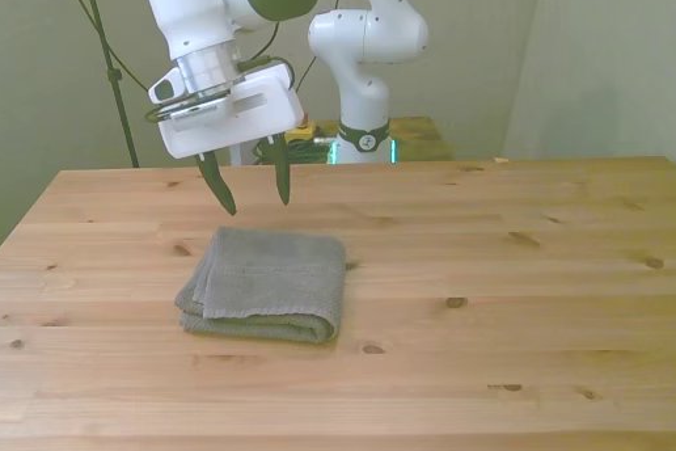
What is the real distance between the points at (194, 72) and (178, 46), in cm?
3.6
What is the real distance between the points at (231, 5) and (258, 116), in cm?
14.1
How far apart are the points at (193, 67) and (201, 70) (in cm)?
1.0
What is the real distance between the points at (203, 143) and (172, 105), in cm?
6.4
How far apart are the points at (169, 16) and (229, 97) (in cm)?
11.8
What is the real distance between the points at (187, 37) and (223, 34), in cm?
4.4
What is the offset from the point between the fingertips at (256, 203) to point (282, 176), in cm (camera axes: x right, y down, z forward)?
3.7, -3.7, -3.3
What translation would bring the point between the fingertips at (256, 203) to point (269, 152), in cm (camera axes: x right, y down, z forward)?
2.0, -6.7, -5.3
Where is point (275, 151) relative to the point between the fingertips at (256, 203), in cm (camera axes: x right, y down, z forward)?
2.9, -6.9, -5.5
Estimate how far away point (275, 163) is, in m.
0.682
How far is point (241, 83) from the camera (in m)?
0.646
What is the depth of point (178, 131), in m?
0.706
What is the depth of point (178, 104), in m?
0.677
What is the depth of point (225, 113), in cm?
67.3
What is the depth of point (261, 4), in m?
0.607
